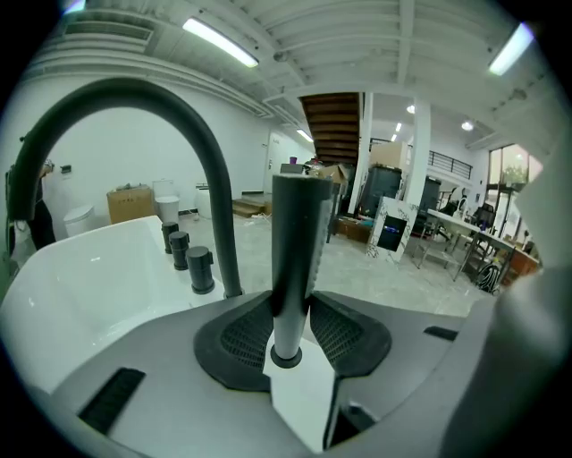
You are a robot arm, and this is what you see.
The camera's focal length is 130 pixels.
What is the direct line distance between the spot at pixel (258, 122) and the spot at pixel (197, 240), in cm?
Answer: 356.3 cm
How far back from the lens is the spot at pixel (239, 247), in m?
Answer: 1.524 m
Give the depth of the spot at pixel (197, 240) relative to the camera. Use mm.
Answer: 1527 mm
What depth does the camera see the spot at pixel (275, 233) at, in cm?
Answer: 7.4 cm
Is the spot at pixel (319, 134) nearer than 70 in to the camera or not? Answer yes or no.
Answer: No
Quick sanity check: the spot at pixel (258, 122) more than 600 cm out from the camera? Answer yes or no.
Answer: No
